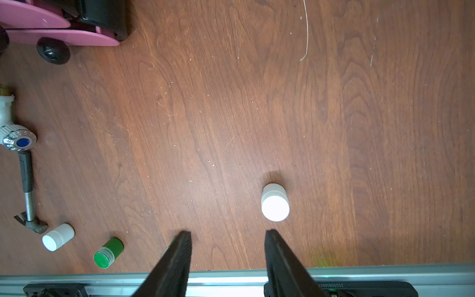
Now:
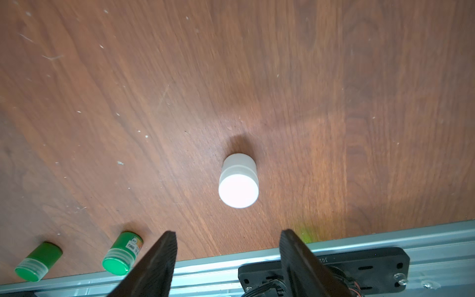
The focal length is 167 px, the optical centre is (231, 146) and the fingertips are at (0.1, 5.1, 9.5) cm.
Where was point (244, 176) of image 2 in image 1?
[281, 198]
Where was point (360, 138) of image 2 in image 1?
[362, 182]
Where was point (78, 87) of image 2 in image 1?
[179, 131]
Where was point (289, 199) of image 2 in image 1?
[310, 224]
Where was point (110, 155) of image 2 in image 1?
[185, 175]
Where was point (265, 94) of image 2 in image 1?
[295, 146]
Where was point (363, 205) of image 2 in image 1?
[371, 236]
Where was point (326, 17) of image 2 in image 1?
[334, 108]
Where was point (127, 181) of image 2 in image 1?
[191, 195]
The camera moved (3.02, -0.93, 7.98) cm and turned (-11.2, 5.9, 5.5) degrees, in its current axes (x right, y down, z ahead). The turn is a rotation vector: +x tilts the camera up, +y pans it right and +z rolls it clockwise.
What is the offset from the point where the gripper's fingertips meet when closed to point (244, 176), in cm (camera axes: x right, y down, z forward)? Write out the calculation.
In image 1: (281, 198)
Lens distortion: small
With the camera's turn undone = (281, 198) rotated by (11.2, -5.9, -5.5) degrees = (264, 159)
Parallax in x = 264 - 244 = 20 px
Pixels from centre = 264 - 231 = 33 px
Depth = (focal length × move right - pixels from centre × move ahead) / parallax = (167 × 3.02 - 33 × 7.98) / 20 = (504.34 - 263.34) / 20 = 241 / 20 = 12.1 cm
Right of the camera = (x - centre x) × depth / focal length = (244 - 231) × 12.1 / 167 = 0.9 cm
Down from the camera = (y - centre y) × depth / focal length = (176 - 146) × 12.1 / 167 = 2.2 cm
From the fingertips = (right, down, depth) - fingertips = (0.9, 2.2, 12.1) - (0.1, 5.1, 9.5) = (0.8, -2.9, 2.6) cm
If I closed now, would that point be between the fingertips? no
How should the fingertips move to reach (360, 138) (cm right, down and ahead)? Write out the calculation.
In image 1: (362, 182)
Lens distortion: small
With the camera's turn undone = (362, 182) rotated by (11.2, -5.9, -5.5) degrees = (336, 137)
Parallax in x = 336 - 360 = -24 px
Pixels from centre = 336 - 231 = 105 px
Depth = (focal length × move right - pixels from centre × move ahead) / parallax = (167 × 3.02 - 105 × 7.98) / (-24) = (504.34 - 837.9) / (-24) = -333.56 / (-24) = 13.9 cm
Right of the camera = (x - centre x) × depth / focal length = (360 - 231) × 13.9 / 167 = 10.7 cm
Down from the camera = (y - centre y) × depth / focal length = (138 - 146) × 13.9 / 167 = -0.7 cm
From the fingertips = (right, down, depth) - fingertips = (10.7, -0.7, 13.9) - (0.1, 5.1, 9.5) = (10.6, -5.8, 4.4) cm
If I closed now, would that point be between the fingertips? no
